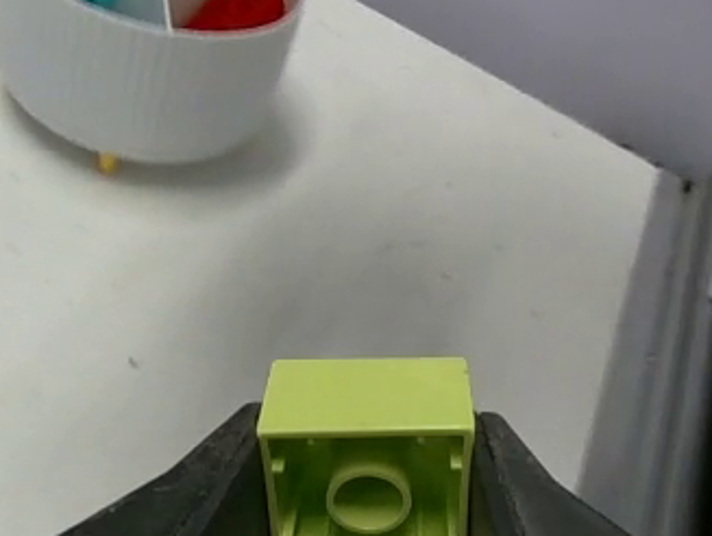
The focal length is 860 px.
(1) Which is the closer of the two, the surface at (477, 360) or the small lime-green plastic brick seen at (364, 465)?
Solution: the small lime-green plastic brick seen at (364, 465)
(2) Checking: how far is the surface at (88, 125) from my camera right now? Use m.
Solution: 0.421 m
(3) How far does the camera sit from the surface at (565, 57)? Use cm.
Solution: 67.9 cm
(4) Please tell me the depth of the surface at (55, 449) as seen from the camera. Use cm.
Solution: 33.6 cm
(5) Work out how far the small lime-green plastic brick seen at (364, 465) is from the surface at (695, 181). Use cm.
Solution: 61.8 cm
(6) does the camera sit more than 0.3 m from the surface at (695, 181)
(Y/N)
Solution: Y
